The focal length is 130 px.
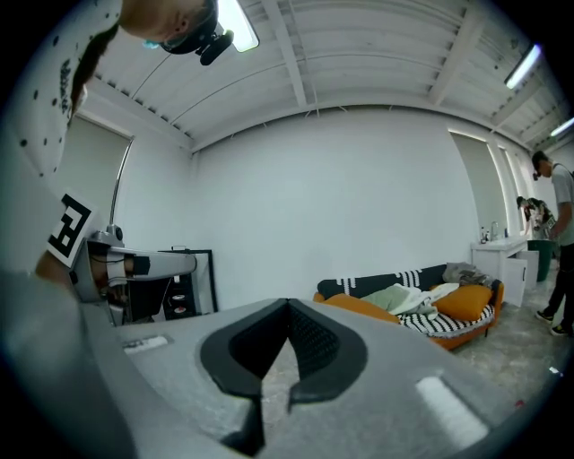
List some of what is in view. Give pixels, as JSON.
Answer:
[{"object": "cushion", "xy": [356, 307]}]

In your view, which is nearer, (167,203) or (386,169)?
(386,169)

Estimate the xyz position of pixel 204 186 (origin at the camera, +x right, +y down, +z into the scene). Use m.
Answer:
(-1.264, -0.658, 1.763)

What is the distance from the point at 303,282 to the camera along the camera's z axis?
4.277 feet

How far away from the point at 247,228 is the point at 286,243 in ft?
1.608

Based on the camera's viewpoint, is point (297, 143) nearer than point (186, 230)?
Yes

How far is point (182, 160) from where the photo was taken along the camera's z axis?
1.650 m

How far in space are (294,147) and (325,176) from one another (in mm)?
538

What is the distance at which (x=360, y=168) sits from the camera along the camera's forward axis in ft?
4.147

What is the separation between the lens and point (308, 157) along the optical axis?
55.82 inches

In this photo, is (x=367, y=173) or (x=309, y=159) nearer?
(x=367, y=173)

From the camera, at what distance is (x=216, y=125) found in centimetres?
156.0

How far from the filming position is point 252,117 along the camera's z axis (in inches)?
57.06

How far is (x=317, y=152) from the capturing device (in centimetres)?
140.0

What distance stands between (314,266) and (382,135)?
1.716 meters

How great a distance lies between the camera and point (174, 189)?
1.576 meters

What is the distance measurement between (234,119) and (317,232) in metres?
1.894

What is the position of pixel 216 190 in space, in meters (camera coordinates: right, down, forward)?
(-0.996, -0.546, 1.688)
